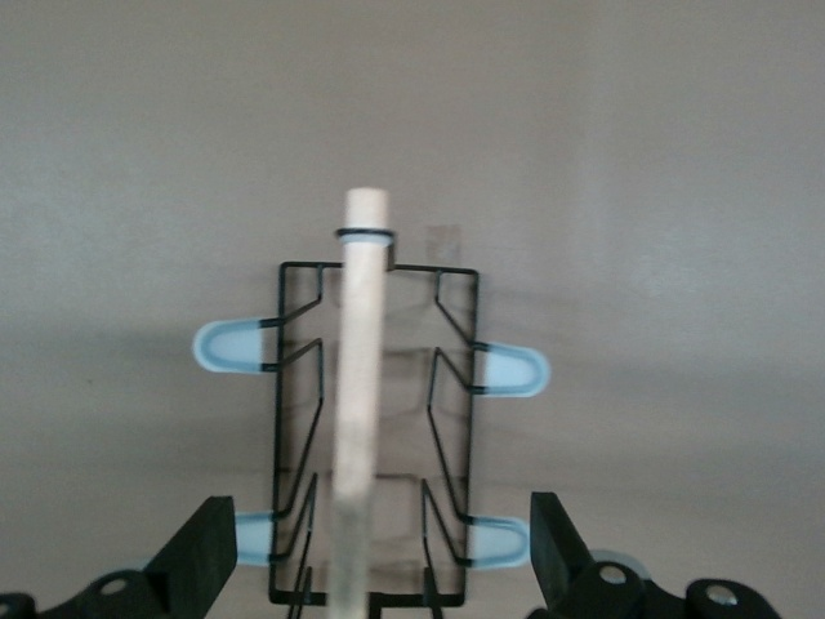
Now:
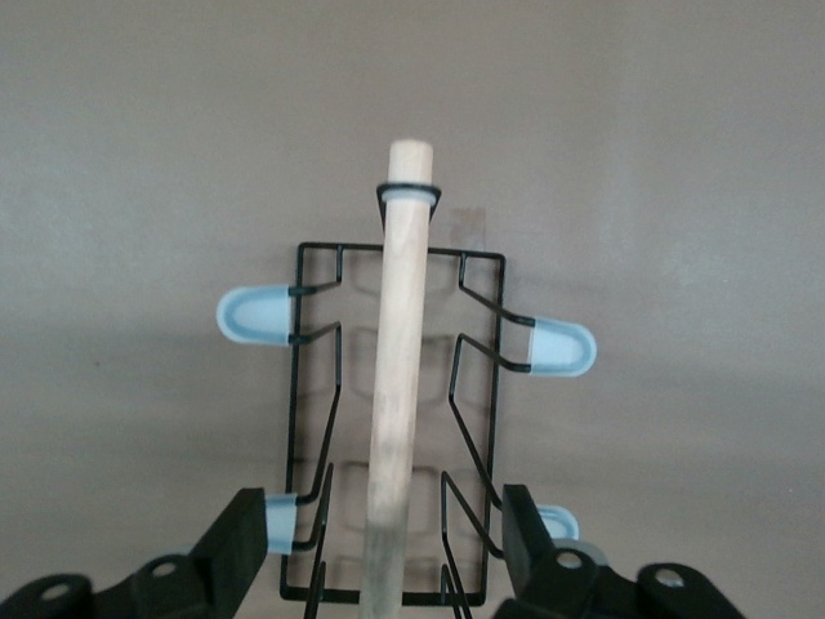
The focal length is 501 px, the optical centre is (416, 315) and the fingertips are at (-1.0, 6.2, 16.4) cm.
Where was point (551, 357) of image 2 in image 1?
[506, 380]
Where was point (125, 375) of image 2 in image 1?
[116, 392]
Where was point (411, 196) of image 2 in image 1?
[366, 240]
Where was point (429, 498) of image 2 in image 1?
[411, 504]
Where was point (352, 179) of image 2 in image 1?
[332, 200]
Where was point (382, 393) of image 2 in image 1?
[342, 420]
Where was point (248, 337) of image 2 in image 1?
[223, 367]
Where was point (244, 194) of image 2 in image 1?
[228, 215]
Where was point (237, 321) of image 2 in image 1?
[213, 352]
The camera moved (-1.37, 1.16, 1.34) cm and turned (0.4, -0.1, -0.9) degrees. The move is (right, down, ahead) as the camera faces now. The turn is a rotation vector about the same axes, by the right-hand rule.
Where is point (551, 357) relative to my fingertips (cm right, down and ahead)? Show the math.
Same point in image 1: (506, 380)
Lens distortion: small
Corrected for the turn = (506, 380) rotated by (-0.4, 0.1, 0.9) degrees = (506, 385)
Shift in x = 506 - 551 = -45 px
Pixels from centre = 506 - 416 = 90 px
Depth = (focal length * move right - pixels from centre * move ahead) / shift = (501 * (-1.37) - 90 * 1.34) / (-45) = (-686.37 - 120.6) / (-45) = -806.97 / (-45) = 17.9 cm
Right of the camera = (x - centre x) * depth / focal length = (551 - 416) * 17.9 / 501 = 4.8 cm
Down from the camera = (y - centre y) * depth / focal length = (357 - 315) * 17.9 / 501 = 1.5 cm
Offset = (right, down, depth) - fingertips = (4.8, 1.5, 17.9) - (-1.0, 6.2, 16.4) = (5.8, -4.7, 1.5) cm
Between the fingers? no
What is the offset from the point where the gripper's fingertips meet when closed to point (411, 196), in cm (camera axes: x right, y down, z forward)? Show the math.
Same point in image 1: (366, 240)
Lens distortion: small
Corrected for the turn = (366, 240) rotated by (-0.4, 0.1, 0.9) degrees = (368, 243)
Shift in y = 243 - 196 = 47 px
Pixels from centre = 243 - 315 = -72 px
Depth = (focal length * move down - pixels from centre * move ahead) / shift = (501 * 1.16 - (-72) * 1.34) / 47 = (581.16 - (-96.48)) / 47 = 677.64 / 47 = 14.4 cm
Right of the camera = (x - centre x) * depth / focal length = (411 - 416) * 14.4 / 501 = -0.1 cm
Down from the camera = (y - centre y) * depth / focal length = (196 - 315) * 14.4 / 501 = -3.4 cm
Offset = (right, down, depth) - fingertips = (-0.1, -3.4, 14.4) - (-1.0, 6.2, 16.4) = (0.9, -9.6, -2.0) cm
Between the fingers? no
